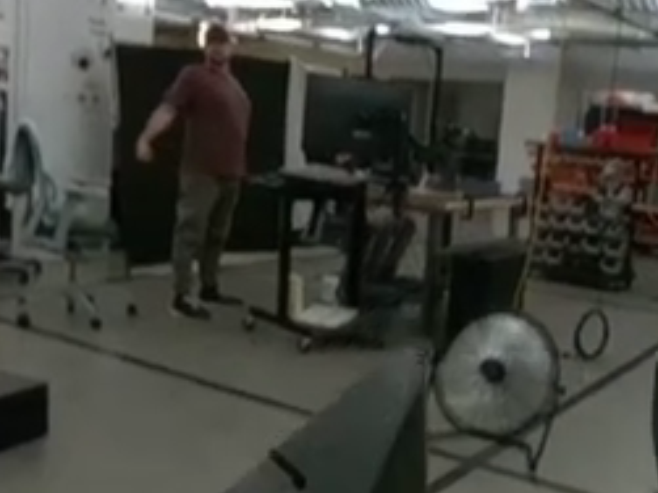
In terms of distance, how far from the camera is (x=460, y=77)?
5534mm

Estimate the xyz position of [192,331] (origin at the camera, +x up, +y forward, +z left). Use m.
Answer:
(-0.468, 4.860, 0.721)

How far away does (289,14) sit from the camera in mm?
5859

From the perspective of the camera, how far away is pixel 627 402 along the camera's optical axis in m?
3.833

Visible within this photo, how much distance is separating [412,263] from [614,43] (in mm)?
1969

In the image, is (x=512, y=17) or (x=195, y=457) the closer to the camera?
(x=195, y=457)

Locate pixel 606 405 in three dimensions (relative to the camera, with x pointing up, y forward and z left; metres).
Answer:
(-0.738, 3.790, -1.289)

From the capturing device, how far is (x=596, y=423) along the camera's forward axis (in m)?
3.576

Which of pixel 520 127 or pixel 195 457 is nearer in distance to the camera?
pixel 195 457

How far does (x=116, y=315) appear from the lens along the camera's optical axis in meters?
5.104

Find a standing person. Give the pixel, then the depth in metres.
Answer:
(208,158), 4.759 metres

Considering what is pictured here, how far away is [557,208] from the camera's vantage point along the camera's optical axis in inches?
203.89

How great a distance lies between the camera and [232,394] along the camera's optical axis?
3857 millimetres

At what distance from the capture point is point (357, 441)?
7.9 centimetres

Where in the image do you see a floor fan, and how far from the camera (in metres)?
(499, 373), 3.351 metres

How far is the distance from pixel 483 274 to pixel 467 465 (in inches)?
48.23

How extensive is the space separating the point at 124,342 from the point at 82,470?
60.39 inches

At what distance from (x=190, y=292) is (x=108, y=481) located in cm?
210.5
